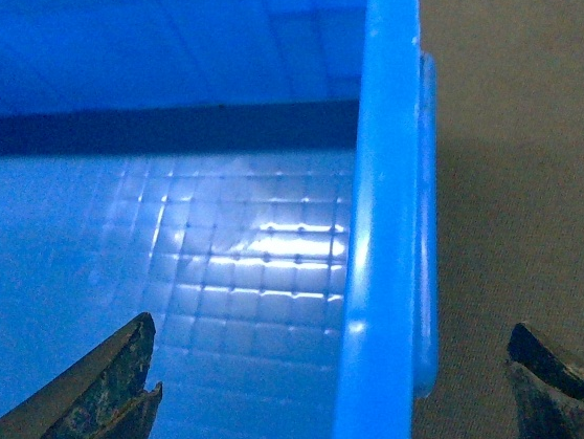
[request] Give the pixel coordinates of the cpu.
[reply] No cpu in this image.
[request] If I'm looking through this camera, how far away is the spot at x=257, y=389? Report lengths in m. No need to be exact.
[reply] 0.24 m.
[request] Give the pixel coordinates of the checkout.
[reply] Not found.
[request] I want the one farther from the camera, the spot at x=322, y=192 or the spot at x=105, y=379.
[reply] The spot at x=322, y=192.
